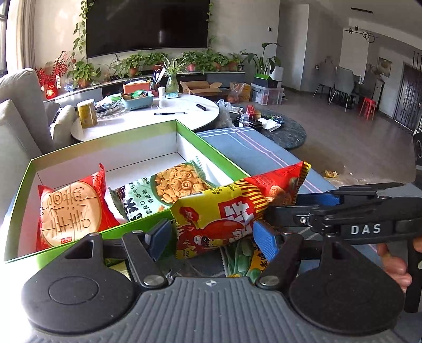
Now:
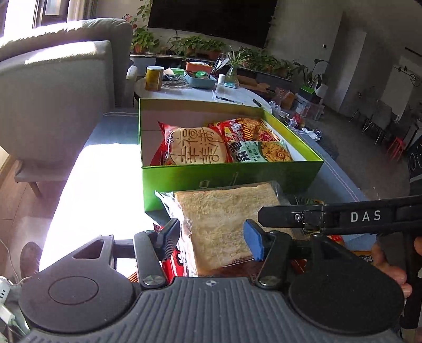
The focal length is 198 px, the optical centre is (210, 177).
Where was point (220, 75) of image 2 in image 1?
[160, 88]
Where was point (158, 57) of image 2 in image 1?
[103, 85]
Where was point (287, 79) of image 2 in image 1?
[238, 71]
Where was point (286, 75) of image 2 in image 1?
[237, 68]
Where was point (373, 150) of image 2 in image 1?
[345, 117]
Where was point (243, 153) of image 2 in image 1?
[129, 202]
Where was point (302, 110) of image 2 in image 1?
[262, 98]
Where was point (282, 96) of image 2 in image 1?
[238, 90]
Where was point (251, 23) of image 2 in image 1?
[188, 26]
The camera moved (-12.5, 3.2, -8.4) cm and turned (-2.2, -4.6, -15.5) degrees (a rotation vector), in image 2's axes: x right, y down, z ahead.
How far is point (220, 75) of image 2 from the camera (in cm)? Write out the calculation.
In image 1: (160, 88)
Lens distortion: too large to triangulate
Depth by eye ≈ 116.5 cm
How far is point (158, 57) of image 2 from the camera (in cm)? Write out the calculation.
In image 1: (103, 85)
Lens distortion: too large to triangulate
Depth by eye ≈ 191.2 cm
